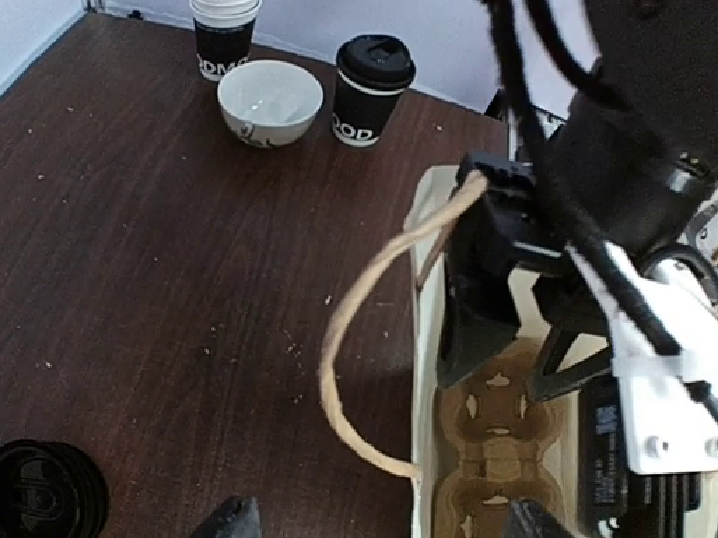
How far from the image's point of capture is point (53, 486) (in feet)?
0.868

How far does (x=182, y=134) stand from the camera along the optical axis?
0.515 m

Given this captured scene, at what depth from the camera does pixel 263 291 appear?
1.444ft

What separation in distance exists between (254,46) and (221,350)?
0.457 meters

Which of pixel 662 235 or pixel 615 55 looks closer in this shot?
pixel 615 55

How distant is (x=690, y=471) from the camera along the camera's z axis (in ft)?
0.300

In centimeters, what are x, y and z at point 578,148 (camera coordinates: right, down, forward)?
(6.9, -3.9, 13.5)

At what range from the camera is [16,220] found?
41.4 cm

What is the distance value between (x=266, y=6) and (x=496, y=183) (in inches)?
24.99

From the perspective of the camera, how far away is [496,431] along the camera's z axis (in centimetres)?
38.7

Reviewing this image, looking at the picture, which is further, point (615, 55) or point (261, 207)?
point (261, 207)

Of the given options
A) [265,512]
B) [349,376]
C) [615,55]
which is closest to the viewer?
[615,55]

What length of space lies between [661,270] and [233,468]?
1.125 ft

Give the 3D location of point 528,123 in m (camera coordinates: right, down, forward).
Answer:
(0.039, -0.034, 0.102)

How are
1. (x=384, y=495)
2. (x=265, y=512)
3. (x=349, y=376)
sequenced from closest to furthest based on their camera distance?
(x=265, y=512) → (x=384, y=495) → (x=349, y=376)

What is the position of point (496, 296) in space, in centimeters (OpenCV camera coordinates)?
(4.6, 0.9, 15.4)

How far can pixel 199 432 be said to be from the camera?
1.190 ft

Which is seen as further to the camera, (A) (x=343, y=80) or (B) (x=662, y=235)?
(A) (x=343, y=80)

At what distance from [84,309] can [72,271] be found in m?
0.045

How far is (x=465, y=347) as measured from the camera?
0.166 meters

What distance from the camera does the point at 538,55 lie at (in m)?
0.620

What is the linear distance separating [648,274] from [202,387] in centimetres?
35.4

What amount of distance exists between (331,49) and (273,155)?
27.2cm
